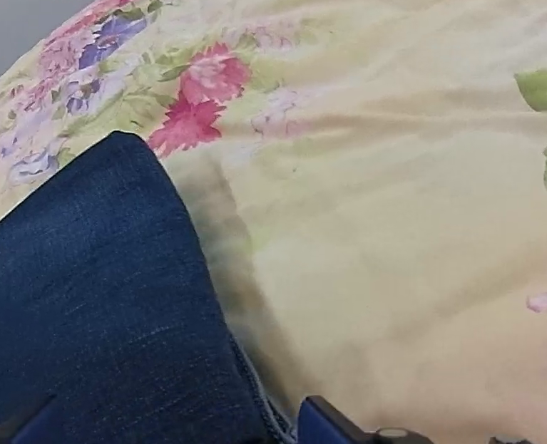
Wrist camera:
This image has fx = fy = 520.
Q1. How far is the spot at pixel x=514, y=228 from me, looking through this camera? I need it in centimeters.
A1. Roughly 19.7 centimeters.

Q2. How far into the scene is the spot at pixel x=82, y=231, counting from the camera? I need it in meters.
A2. Approximately 0.277 meters.

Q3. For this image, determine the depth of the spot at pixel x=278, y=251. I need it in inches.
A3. That's 9.9 inches.

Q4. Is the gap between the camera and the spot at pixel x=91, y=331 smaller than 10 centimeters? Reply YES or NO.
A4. NO

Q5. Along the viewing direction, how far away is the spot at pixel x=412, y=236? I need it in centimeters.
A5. Roughly 21.9 centimeters.

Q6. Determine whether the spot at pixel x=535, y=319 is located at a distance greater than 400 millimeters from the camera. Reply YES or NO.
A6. NO

